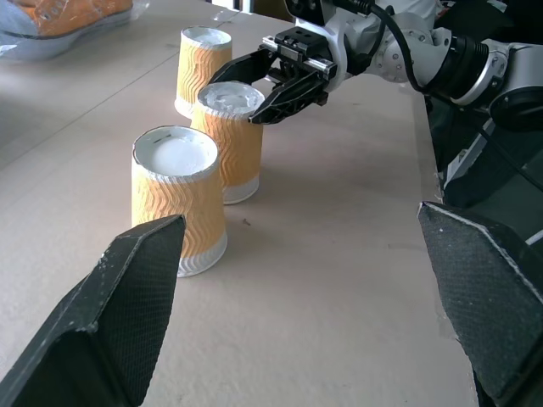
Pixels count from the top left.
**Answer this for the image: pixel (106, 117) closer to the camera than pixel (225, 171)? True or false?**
false

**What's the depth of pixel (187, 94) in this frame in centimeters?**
35.9 cm

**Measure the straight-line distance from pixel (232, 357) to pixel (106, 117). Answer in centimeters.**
28.9 cm

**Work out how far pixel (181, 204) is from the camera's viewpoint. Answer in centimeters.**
20.0 cm

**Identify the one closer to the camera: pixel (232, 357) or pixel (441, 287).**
pixel (441, 287)

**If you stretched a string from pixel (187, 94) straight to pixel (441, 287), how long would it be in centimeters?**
33.6 cm

